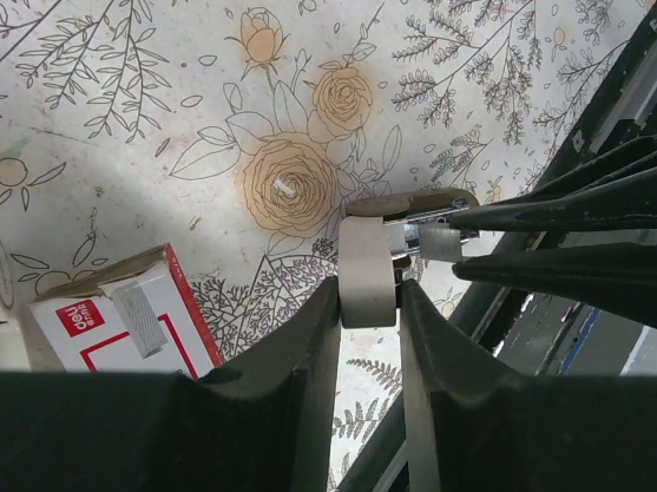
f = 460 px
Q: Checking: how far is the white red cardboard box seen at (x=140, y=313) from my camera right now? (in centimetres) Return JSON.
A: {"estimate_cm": 14.6}
